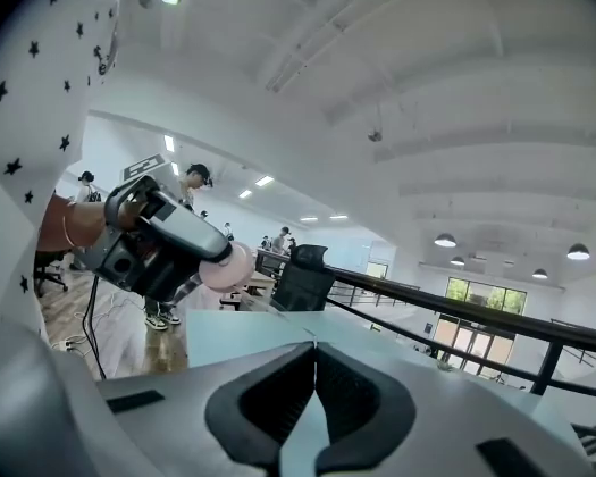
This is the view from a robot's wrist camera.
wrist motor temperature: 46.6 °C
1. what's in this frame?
A wide-angle view from a gripper over a pale table, with someone's arm holding a second handheld device near a round pink object, and people, a black chair and a railing in a bright white hall behind.
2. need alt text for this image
A black-fingered gripper over a pale table in a large white workspace, with a second handheld device beside it.
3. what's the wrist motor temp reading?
The wrist motor is at 46.6 °C.
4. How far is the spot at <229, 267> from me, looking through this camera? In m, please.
0.15m
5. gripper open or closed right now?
Closed, tips touching
